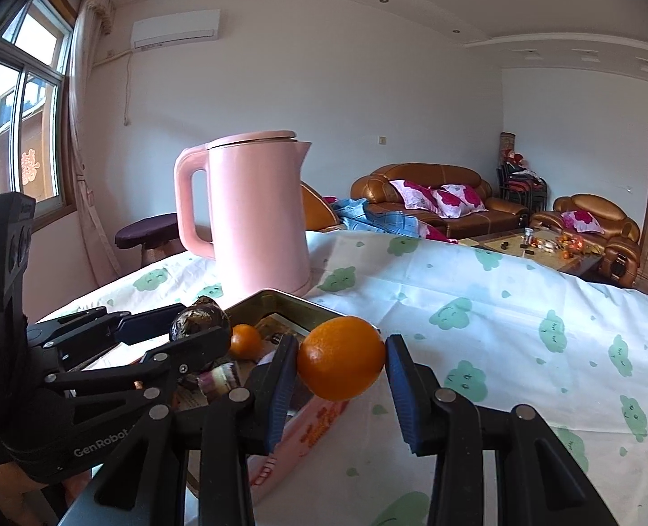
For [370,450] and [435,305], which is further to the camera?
[435,305]

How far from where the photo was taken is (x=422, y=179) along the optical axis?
8.933 feet

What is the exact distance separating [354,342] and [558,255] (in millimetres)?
1935

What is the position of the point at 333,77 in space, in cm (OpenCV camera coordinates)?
(7.1, -183.9, 228.8)

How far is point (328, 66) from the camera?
2.22m

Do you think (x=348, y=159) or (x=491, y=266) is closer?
(x=491, y=266)

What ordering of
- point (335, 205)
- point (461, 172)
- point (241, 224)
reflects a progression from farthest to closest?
point (461, 172) → point (335, 205) → point (241, 224)

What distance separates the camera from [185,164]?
333mm

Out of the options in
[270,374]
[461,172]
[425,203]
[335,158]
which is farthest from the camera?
[461,172]

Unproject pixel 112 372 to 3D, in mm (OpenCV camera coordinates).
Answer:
(-93, 46, 87)

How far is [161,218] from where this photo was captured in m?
1.91

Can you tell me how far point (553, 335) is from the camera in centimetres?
25.2

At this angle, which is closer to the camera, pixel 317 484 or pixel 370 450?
pixel 317 484

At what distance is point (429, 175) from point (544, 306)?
284.7 centimetres

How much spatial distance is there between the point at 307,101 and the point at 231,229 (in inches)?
96.30

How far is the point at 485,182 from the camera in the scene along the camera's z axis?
3.21 m

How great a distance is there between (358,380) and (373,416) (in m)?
0.13

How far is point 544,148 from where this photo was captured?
9.448ft

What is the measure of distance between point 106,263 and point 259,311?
7.124 ft

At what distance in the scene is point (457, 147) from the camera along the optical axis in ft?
10.39

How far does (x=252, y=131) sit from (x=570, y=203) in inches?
152.21

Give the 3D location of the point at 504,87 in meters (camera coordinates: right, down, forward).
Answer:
(2.939, -2.976, 3.139)

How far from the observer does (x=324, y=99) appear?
7.658 feet
